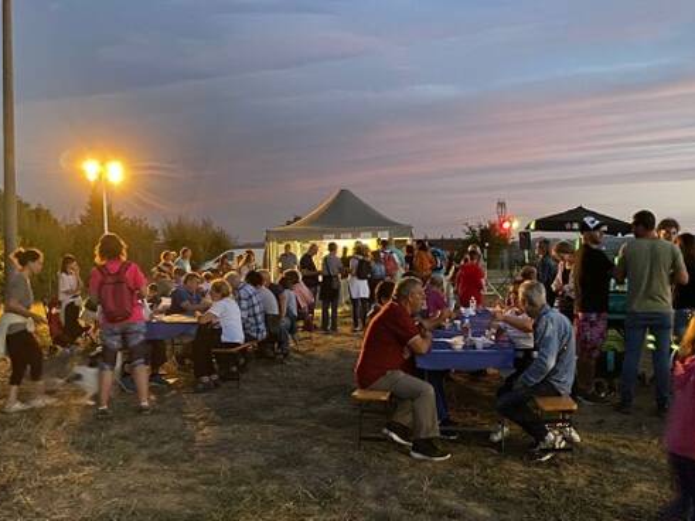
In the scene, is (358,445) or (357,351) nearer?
(358,445)

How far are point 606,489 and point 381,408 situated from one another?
238 centimetres

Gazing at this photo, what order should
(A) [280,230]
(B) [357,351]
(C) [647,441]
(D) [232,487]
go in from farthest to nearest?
1. (A) [280,230]
2. (B) [357,351]
3. (C) [647,441]
4. (D) [232,487]

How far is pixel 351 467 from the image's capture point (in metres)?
4.95

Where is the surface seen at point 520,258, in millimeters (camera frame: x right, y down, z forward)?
(7564, -91, 30133)

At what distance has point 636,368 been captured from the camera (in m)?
6.16

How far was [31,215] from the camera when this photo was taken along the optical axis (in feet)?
74.6

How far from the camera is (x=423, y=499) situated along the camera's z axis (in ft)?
14.2

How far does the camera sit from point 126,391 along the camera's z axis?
7652 millimetres

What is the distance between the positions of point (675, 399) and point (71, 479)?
392 centimetres

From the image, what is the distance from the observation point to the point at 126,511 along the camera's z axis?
4.25 metres

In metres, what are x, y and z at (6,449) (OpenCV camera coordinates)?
(-2.70, 1.50, 5.63)

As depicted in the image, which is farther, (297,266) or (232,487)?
(297,266)

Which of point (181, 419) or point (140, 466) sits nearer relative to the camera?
point (140, 466)

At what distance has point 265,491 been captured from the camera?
450 cm

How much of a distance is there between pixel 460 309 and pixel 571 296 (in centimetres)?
127

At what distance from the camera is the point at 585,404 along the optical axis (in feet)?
21.6

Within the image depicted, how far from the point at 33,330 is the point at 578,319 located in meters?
5.29

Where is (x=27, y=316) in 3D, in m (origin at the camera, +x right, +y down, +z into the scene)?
(-2.97, 0.52, 6.59)

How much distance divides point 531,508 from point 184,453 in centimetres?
266

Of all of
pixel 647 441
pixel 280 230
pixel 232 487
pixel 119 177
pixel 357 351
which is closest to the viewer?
pixel 232 487

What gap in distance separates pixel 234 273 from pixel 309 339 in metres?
2.90

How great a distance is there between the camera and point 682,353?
129 inches
